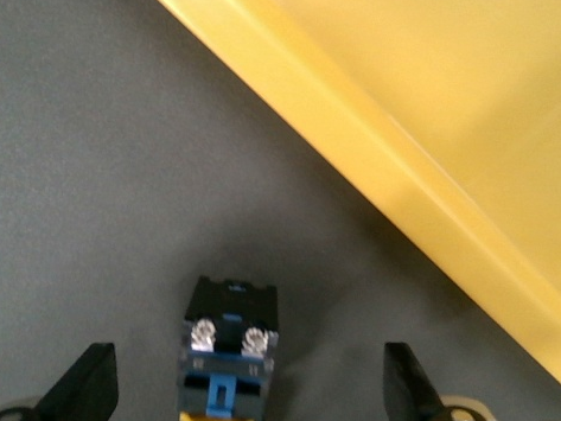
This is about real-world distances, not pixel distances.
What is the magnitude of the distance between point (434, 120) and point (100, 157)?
0.116 metres

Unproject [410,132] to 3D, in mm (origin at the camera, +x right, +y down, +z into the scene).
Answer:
(45, -27, 157)

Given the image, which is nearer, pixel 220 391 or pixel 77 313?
pixel 220 391

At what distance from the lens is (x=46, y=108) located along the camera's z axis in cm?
15.2

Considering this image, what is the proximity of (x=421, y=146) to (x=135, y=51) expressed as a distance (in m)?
0.102

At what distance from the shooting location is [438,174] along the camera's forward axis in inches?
6.06

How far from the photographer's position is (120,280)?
0.168 metres

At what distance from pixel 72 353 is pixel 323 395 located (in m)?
0.099

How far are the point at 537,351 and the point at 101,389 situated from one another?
141mm

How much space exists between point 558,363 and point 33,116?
0.642 ft

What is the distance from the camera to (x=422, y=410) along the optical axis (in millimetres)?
115

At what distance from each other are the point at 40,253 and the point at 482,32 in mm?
171

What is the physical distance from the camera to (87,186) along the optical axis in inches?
6.26

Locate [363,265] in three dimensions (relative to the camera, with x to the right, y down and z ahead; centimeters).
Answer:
(3.1, 2.0, 17.1)

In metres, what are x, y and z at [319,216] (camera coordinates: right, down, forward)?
(0.014, 0.002, 0.166)

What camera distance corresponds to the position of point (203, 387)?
0.138m

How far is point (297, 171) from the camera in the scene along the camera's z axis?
16.1 cm

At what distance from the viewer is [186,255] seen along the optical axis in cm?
16.7

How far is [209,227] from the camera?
0.165m

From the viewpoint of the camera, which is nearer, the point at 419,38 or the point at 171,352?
the point at 419,38

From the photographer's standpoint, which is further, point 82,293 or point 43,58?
point 82,293
